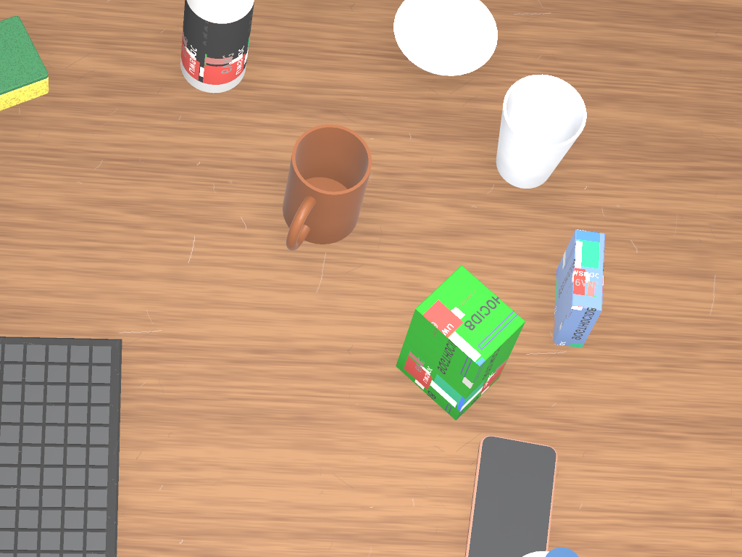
> What is the depth value of the box located at [459, 342]? In feet, please. Leave out the unit.
5.5
> What's the depth of the point at [456, 357] in this frame? In feet, please. Leave out the unit.
5.5
> Give the depth of the cup located at [540, 122] relative to the camera. In feet, please. Leave out the unit.
6.1
> Estimate how far from the lens the bowl located at [445, 35] is. In feet, please. Leave out the unit.
6.4
> At what distance from the camera does the point at [169, 41] appear? In feet, please. Leave out the unit.
6.2
> In this picture, how far from the camera is the point at [504, 407]? In feet, please. Leave out the unit.
5.8
> Estimate how far from the lens the point at [401, 350] is. In feet, please. Leave out the unit.
5.7
> How far from the camera would you say the point at [445, 257] is? In feet, please. Leave out the unit.
6.0
